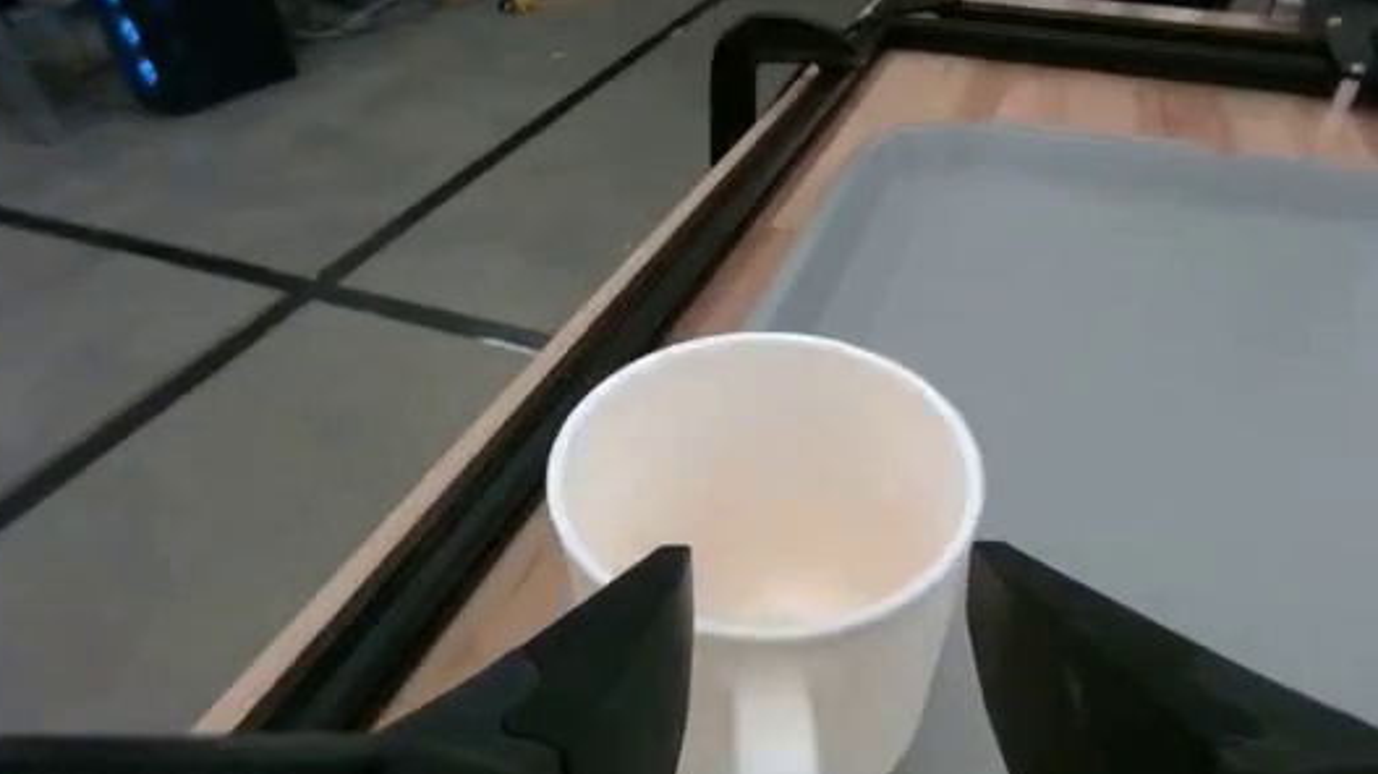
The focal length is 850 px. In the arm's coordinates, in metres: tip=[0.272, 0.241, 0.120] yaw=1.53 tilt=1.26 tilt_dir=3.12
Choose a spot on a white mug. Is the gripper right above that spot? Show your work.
White mug: pixel (770, 532)
Spot straight below the gripper: (836, 770)
Error right in the picture ≈ -0.013 m
Error up in the picture ≈ 0.087 m
Picture right, in the arm's axes = (cos(yaw), sin(yaw)) = (cos(1.53), sin(1.53)) = (0.041, 0.999)
Picture up, in the arm's axes = (-sin(yaw), cos(yaw)) = (-0.999, 0.041)
Move = error right * picture right + error up * picture up = -0.013 * (0.041, 0.999) + 0.087 * (-0.999, 0.041) = (-0.087, -0.009) m
Goal = tip + move = (0.272, 0.241) + (-0.087, -0.009) = (0.185, 0.232) m
Length of the move = sqrt((-0.087)^2 + (-0.009)^2) = 0.087 m
Lined up (within 0.02 m)? 0.087 >= 0.02, so no
